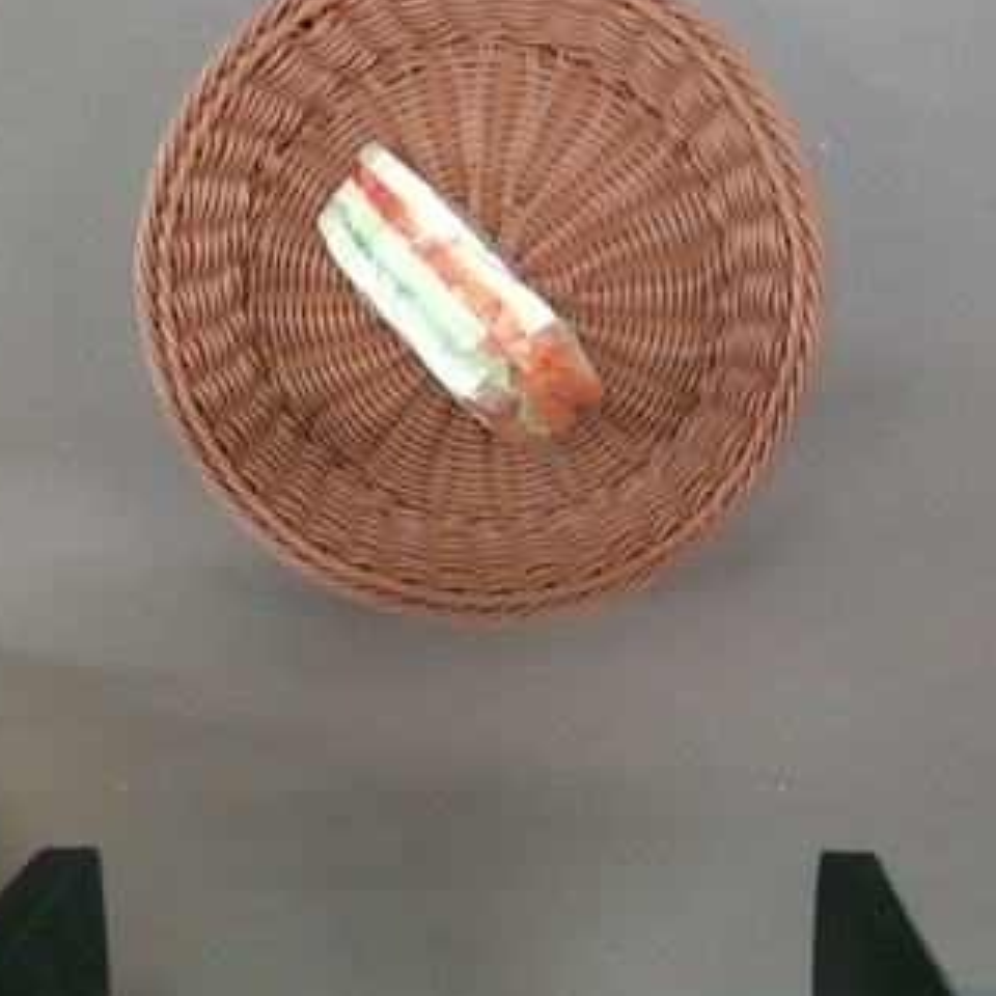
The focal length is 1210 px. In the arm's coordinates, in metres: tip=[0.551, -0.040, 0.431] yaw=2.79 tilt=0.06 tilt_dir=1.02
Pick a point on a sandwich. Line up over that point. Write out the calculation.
Sandwich: pixel (459, 297)
Spot straight below the gripper: (533, 434)
Gap right in the image ≈ -0.028 m
Gap up in the image ≈ 0.053 m
Image right, in the arm's axes = (cos(yaw), sin(yaw)) = (cos(2.79), sin(2.79)) = (-0.939, 0.344)
Image up, in the arm's axes = (-sin(yaw), cos(yaw)) = (-0.344, -0.939)
Move = gap right × image right + gap up × image up = -0.028 × (-0.939, 0.344) + 0.053 × (-0.344, -0.939) = (0.008, -0.059) m
New position = tip + move = (0.551, -0.040) + (0.008, -0.059) = (0.559, -0.099) m
Distance to move = √(0.008² + (-0.059)²) = 0.060 m
Lined up before moving (within 0.02 m)? 0.060 ≥ 0.02, so no
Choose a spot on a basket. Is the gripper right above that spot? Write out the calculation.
Basket: pixel (272, 455)
Spot straight below the gripper: (533, 434)
Gap right in the image ≈ -0.122 m
Gap up in the image ≈ -0.024 m
Image right, in the arm's axes = (cos(yaw), sin(yaw)) = (cos(2.79), sin(2.79)) = (-0.939, 0.344)
Image up, in the arm's axes = (-sin(yaw), cos(yaw)) = (-0.344, -0.939)
Move = gap right × image right + gap up × image up = -0.122 × (-0.939, 0.344) + (-0.024) × (-0.344, -0.939) = (0.123, -0.019) m
New position = tip + move = (0.551, -0.040) + (0.123, -0.019) = (0.674, -0.059) m
Distance to move = √(0.123² + (-0.019)²) = 0.124 m
Lined up (within 0.02 m)? 0.124 ≥ 0.02, so no
